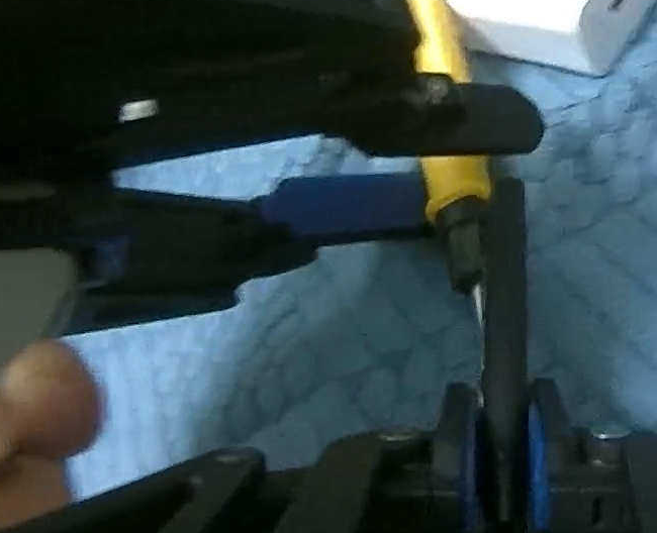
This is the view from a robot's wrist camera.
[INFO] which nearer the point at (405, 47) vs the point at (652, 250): the point at (405, 47)
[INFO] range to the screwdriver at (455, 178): 19.5cm
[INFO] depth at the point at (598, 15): 20.5cm
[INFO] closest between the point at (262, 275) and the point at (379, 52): the point at (379, 52)
